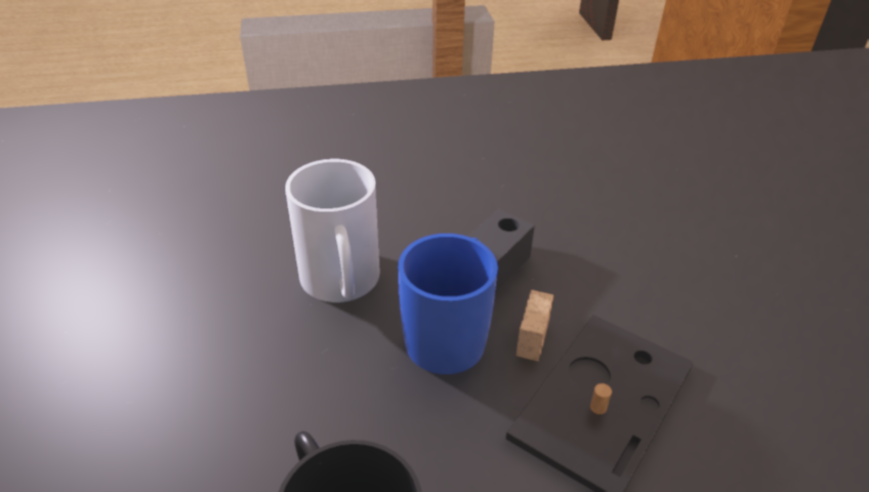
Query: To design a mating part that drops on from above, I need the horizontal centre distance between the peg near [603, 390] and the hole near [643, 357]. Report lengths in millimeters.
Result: 73 millimeters
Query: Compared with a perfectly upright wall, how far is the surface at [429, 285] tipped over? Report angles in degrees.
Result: 3 degrees
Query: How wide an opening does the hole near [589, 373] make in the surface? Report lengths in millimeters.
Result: 36 millimeters
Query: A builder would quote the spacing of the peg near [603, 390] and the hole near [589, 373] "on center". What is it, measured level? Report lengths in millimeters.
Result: 36 millimeters
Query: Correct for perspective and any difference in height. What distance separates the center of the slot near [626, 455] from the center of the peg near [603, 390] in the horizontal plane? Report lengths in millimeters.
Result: 47 millimeters
